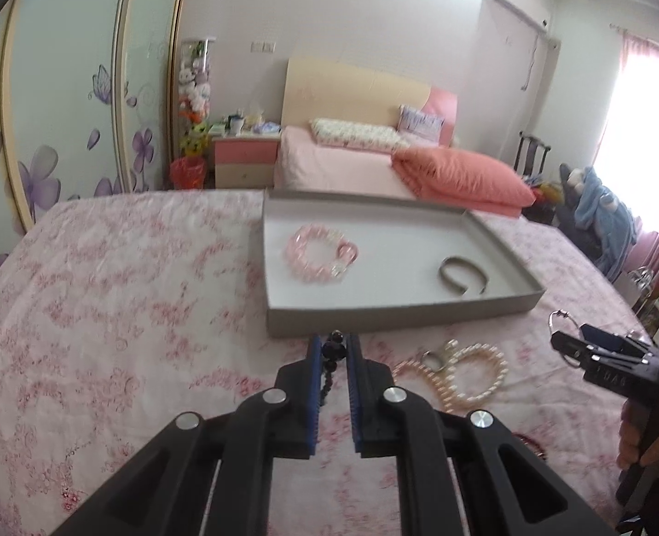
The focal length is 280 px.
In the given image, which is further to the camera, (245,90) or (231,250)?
(245,90)

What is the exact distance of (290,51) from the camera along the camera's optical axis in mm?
1616

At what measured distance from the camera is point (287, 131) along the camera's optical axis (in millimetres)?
1823

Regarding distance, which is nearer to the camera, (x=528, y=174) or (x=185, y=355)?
(x=185, y=355)

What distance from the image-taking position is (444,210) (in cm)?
41.9

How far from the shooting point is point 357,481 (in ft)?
0.454

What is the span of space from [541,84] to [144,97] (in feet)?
11.957

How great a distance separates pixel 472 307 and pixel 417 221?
0.198 meters

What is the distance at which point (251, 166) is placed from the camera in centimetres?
181.2

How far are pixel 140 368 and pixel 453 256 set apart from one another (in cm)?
37.4

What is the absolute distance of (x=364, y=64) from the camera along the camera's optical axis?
1773mm

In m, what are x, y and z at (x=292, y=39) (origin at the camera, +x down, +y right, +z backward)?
(-1.668, -0.275, -1.558)

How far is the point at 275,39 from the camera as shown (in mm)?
1529

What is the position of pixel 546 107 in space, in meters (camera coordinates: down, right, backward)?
(-1.730, 2.306, -1.968)

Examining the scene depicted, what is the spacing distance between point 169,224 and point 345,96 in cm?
201.7

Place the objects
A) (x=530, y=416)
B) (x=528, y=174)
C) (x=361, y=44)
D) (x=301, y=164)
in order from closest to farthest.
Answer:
1. (x=530, y=416)
2. (x=301, y=164)
3. (x=361, y=44)
4. (x=528, y=174)

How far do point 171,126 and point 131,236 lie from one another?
6.615 ft

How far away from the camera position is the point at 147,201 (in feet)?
1.165

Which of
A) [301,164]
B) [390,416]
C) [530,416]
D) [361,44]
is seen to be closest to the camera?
[390,416]

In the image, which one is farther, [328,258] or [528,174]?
[528,174]

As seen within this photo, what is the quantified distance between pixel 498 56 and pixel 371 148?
6.043 feet

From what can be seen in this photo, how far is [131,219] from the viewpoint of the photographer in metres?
0.314

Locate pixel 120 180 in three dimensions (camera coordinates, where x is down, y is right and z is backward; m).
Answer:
(-0.464, -1.101, -1.135)
